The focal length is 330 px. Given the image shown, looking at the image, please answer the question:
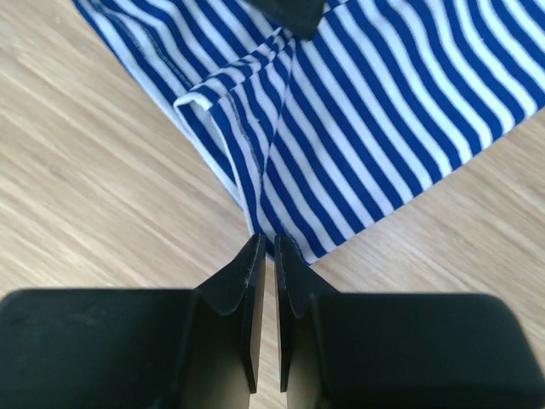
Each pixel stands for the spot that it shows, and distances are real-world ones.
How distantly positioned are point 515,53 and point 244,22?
11.2 centimetres

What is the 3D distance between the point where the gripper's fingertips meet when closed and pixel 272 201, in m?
0.020

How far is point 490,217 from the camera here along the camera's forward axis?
15.4cm

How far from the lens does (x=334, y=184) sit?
152 millimetres

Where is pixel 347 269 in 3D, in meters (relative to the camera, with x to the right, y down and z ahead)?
(0.036, 0.032, 0.165)

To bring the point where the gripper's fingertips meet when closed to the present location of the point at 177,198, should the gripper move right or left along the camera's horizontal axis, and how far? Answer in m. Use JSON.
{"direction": "left", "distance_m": 0.045}

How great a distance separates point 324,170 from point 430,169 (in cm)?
4.6

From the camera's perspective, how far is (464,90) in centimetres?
13.7

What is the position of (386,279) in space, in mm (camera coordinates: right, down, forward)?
(55, 37, 164)

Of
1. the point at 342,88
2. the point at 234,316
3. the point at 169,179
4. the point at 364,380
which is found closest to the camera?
the point at 364,380

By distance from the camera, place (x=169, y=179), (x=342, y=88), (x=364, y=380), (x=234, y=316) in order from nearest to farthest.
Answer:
(x=364, y=380) → (x=234, y=316) → (x=342, y=88) → (x=169, y=179)

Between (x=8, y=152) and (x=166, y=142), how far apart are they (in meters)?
0.086

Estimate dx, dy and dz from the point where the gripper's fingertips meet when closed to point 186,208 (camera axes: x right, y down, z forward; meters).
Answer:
(-0.041, -0.016, 0.018)

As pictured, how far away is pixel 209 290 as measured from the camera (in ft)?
0.275

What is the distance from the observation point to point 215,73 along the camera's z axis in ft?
0.449

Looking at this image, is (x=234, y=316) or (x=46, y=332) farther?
(x=234, y=316)

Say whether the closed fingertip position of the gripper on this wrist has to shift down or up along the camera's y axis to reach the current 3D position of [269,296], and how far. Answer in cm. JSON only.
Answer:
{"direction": "down", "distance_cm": 2.9}

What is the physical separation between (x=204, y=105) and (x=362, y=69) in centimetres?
6.9

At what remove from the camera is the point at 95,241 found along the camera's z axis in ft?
0.573

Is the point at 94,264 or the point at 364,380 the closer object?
the point at 364,380

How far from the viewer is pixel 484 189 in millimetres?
152

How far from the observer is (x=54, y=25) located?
0.157 metres

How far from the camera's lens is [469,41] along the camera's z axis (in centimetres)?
13.5

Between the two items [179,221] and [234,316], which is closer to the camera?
[234,316]

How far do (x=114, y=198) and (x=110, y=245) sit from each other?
25 mm

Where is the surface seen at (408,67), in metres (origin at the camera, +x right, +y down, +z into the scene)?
(0.057, -0.057, 0.140)
